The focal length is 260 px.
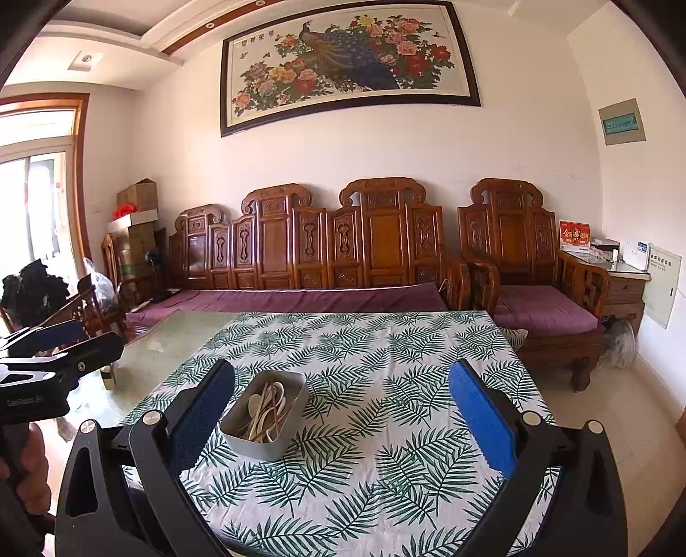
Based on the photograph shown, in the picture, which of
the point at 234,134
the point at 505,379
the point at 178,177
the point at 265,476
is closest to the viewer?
the point at 265,476

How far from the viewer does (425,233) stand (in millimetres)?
1446

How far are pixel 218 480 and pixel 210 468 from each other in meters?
0.035

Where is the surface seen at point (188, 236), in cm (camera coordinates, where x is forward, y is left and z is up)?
(181.8, 121.0, 41.7)

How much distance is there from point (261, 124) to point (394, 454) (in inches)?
74.80

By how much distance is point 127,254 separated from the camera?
1.567 metres

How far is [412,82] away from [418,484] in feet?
6.055

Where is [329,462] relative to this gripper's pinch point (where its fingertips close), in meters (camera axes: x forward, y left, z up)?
(0.246, 0.020, -0.253)

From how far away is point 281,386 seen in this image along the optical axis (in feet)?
1.735

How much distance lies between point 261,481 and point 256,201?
165.4cm

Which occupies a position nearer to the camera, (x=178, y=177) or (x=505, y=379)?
(x=505, y=379)

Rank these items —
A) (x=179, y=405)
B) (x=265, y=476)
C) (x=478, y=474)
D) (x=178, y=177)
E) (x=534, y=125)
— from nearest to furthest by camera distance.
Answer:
(x=179, y=405), (x=478, y=474), (x=265, y=476), (x=534, y=125), (x=178, y=177)

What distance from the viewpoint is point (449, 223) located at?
4.814 ft

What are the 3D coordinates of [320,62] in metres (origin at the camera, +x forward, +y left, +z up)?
(1.265, 0.139, 1.501)

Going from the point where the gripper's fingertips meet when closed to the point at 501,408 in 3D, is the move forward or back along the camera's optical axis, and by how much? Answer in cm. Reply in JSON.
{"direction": "back", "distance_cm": 5.5}

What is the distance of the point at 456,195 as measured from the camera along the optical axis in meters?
1.412

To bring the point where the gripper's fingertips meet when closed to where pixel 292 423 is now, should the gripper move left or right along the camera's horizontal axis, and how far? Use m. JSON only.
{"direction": "left", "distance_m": 0.091}

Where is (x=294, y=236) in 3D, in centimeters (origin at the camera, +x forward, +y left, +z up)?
(162.1, 29.3, 33.0)

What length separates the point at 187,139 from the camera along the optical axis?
1616 mm

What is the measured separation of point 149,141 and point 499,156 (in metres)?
2.842

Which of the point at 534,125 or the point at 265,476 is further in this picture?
the point at 534,125

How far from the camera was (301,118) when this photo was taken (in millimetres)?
1447

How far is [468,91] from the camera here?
115.2cm

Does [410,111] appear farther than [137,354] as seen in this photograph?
Yes

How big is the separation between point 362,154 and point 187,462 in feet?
5.438

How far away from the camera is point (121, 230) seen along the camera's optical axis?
1521 mm

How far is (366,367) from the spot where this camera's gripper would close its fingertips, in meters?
0.532
